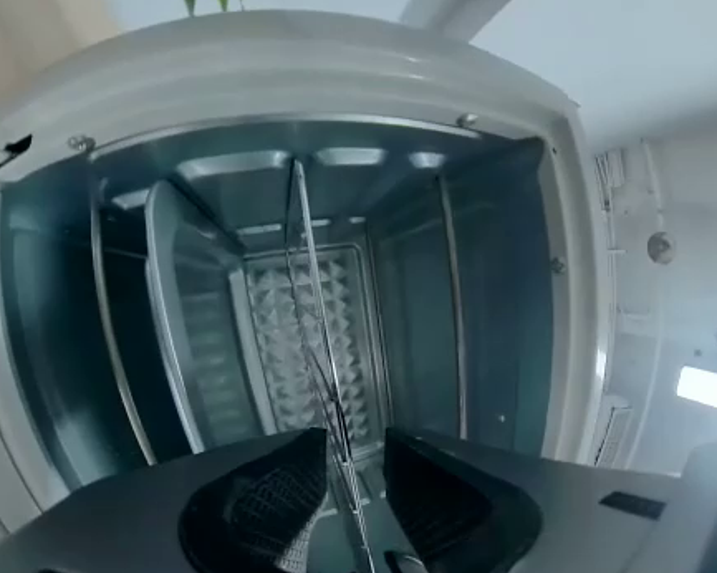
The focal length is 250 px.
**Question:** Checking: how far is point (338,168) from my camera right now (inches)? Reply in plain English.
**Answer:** Relative to the camera, point (338,168) sits at a depth of 4.4 inches.

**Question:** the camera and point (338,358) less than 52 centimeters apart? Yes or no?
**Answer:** yes

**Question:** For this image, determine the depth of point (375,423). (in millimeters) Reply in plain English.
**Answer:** The range from the camera to point (375,423) is 329 millimeters.

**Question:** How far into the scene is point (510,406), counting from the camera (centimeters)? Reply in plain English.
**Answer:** Along the camera's viewing axis, point (510,406) is 12.6 centimeters out.

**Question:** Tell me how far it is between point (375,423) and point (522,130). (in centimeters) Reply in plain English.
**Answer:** distance from point (375,423) to point (522,130) is roughly 36.2 centimeters

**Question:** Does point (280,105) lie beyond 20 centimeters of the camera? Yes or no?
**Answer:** no

